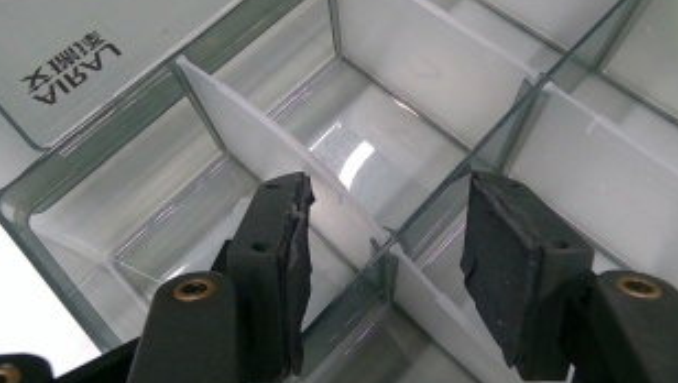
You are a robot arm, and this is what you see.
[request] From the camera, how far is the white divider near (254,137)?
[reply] Roughly 0.110 m from the viewpoint.
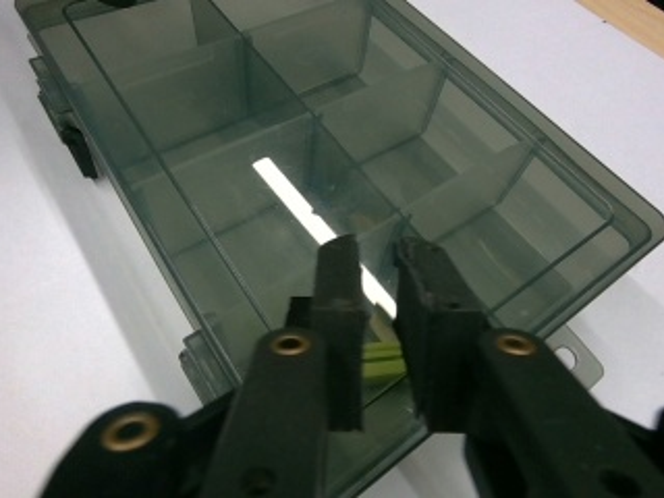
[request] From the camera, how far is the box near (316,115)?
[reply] Roughly 0.153 m from the viewpoint.
